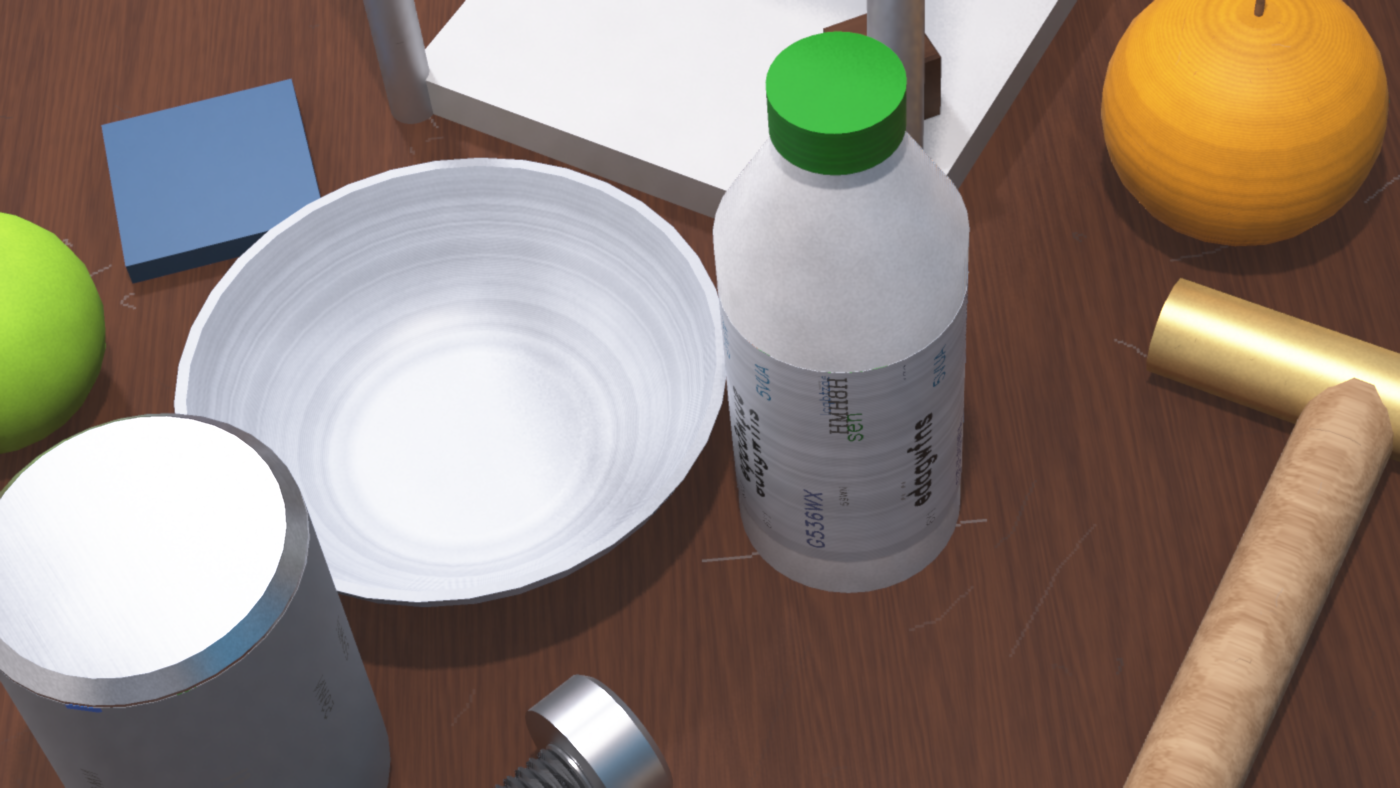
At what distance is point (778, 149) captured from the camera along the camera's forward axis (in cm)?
51.0

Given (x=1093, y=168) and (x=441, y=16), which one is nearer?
(x=1093, y=168)

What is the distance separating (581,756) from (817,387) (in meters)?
0.101

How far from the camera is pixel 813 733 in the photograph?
0.589m

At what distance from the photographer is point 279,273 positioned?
650 millimetres

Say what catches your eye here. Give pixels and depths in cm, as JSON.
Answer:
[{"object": "tile", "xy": [207, 178], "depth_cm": 70.5}, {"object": "bottle", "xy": [844, 324], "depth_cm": 52.4}]

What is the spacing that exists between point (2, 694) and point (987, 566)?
25.6cm

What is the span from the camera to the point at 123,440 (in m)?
0.520

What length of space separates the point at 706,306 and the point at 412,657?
0.119 m

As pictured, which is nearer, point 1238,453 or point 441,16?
point 1238,453

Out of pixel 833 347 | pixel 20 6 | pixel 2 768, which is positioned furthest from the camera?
pixel 20 6

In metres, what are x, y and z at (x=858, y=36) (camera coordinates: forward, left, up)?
(0.512, -0.034, 0.077)

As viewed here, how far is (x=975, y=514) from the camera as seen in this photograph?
62.4 centimetres

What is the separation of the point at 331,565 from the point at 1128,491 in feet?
0.685

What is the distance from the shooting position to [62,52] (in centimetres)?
75.3

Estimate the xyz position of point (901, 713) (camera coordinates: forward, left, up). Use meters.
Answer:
(0.591, -0.050, -0.079)

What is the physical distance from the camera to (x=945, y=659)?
0.599m

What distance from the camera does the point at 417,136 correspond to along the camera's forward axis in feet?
2.362
